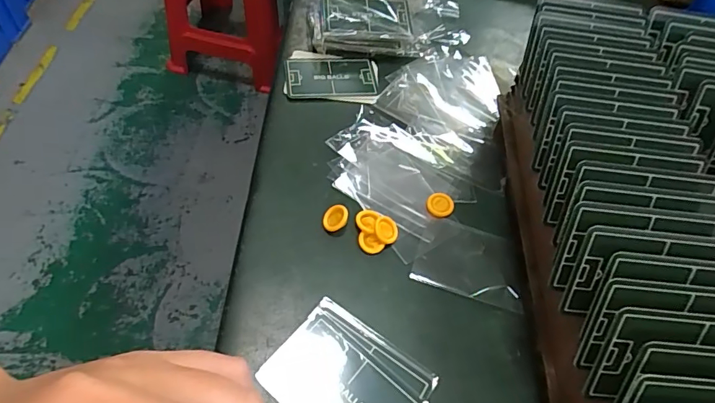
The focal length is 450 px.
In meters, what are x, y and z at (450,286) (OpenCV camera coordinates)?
(0.065, 0.060, 0.320)

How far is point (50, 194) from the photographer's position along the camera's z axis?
3.919 ft

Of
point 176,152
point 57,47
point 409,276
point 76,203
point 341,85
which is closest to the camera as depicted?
point 409,276

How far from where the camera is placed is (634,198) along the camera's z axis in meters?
0.24

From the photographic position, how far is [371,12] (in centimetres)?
44.1

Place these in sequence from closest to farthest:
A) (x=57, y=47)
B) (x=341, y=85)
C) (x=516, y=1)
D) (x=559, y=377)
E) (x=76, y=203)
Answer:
(x=559, y=377) → (x=341, y=85) → (x=516, y=1) → (x=76, y=203) → (x=57, y=47)

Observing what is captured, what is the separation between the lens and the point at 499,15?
1.715 ft

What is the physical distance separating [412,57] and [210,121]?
1098mm

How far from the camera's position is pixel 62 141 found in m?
1.31

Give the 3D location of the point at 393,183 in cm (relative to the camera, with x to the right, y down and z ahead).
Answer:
(2.8, -1.4, 35.9)

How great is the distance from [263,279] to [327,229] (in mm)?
57

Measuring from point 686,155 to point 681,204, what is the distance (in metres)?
0.04

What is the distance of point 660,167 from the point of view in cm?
25.6

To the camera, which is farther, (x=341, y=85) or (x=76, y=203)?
(x=76, y=203)

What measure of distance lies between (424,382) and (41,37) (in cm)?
181.4

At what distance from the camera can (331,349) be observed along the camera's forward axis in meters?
0.28

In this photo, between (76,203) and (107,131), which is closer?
(76,203)

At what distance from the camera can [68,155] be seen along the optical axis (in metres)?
1.26

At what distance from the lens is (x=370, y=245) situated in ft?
1.07

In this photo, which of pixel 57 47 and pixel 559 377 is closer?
pixel 559 377

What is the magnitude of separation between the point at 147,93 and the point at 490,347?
1.44 meters

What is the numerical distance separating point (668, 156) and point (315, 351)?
23.8 cm

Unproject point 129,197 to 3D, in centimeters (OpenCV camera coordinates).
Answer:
(-60.5, -1.1, 120.3)
